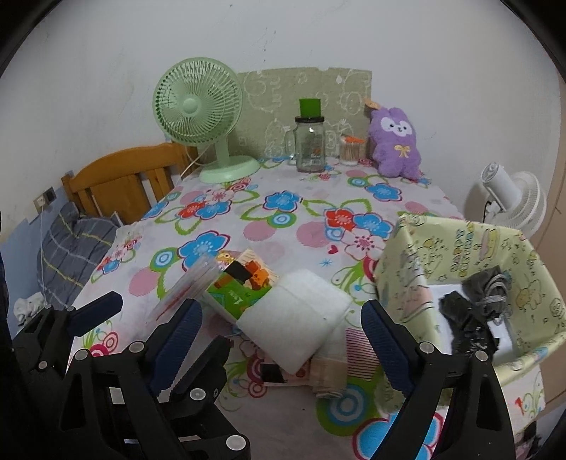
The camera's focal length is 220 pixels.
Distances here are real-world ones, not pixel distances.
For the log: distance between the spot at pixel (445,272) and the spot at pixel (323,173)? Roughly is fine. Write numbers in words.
Thirty-nine centimetres.
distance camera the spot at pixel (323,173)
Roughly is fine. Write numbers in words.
Fifty-one centimetres.
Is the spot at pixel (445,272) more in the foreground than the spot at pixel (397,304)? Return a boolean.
False
